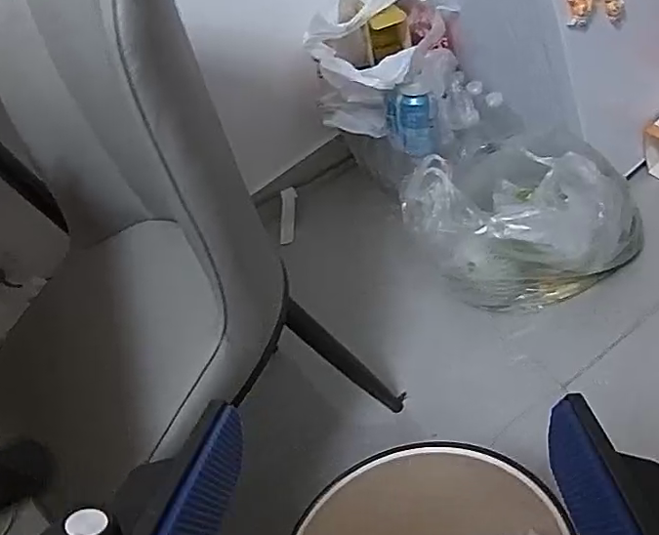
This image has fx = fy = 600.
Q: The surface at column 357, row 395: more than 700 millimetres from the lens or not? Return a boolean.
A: true
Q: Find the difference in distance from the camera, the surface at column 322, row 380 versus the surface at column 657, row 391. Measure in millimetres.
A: 291 millimetres
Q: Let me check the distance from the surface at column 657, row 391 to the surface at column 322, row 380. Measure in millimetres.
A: 580 millimetres
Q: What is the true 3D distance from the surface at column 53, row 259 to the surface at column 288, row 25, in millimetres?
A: 739 millimetres
